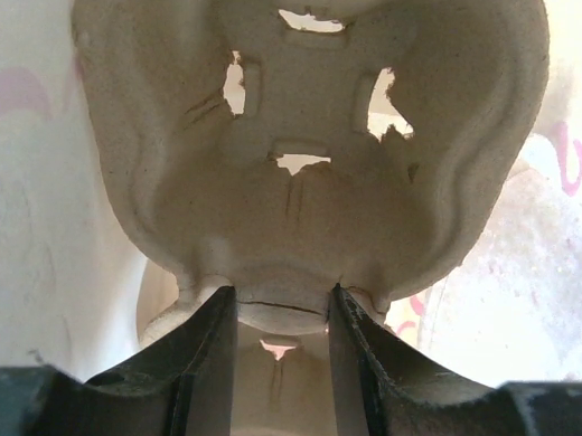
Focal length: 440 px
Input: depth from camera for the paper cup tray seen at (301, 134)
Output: Approximately 13.6 centimeters.
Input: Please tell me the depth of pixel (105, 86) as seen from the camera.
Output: Approximately 10.7 centimeters.
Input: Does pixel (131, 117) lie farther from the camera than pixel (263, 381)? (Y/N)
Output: N.
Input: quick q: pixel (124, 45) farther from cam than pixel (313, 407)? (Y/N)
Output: N.
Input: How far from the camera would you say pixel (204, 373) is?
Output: Approximately 7.5 centimeters.
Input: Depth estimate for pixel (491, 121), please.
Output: Approximately 10.3 centimeters.
